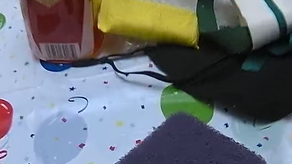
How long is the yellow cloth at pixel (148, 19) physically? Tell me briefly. Approximately 3.5 in.
